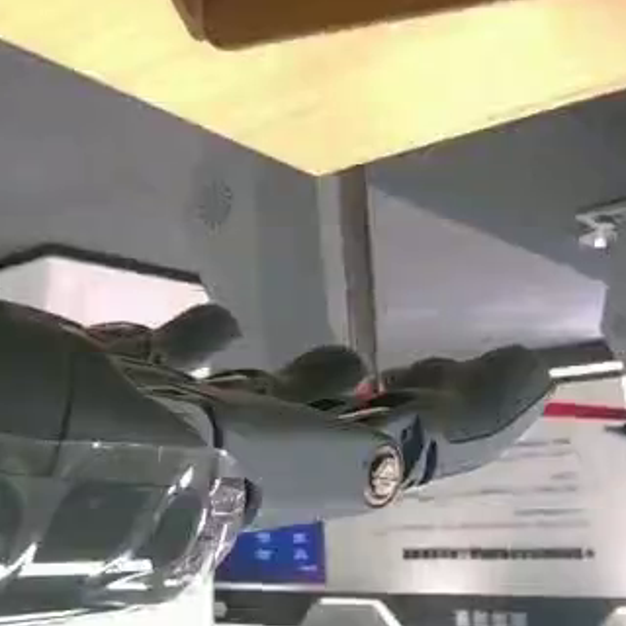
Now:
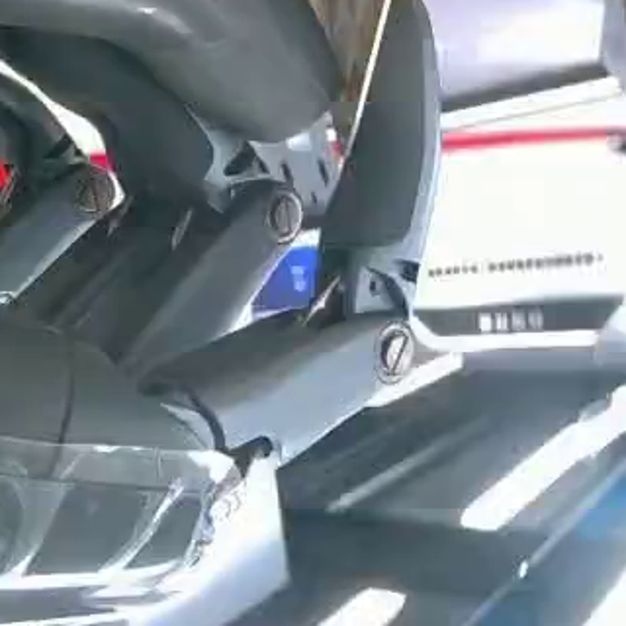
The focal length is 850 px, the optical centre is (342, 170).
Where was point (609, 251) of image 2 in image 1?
[600, 547]
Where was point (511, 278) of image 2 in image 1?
[494, 568]
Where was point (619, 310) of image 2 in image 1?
[612, 615]
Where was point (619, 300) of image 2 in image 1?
[612, 604]
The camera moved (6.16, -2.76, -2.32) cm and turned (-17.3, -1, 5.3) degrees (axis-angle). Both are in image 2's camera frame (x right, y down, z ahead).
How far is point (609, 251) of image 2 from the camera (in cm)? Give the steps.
In image 1: (600, 547)
Lens distortion: small
Without the rotation = (600, 547) rotated by (17.3, 1, -5.3) degrees = (616, 247)
Parallax in x = 616 - 609 = 7 px, too small to triangulate
Estimated depth ≈ 740.5 cm
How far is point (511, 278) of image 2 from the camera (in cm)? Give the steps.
In image 1: (494, 568)
Lens distortion: small
Without the rotation = (494, 568) rotated by (17.3, 1, -5.3) degrees = (518, 273)
Parallax in x = 518 - 511 = 7 px, too small to triangulate
Estimated depth ≈ 785.1 cm
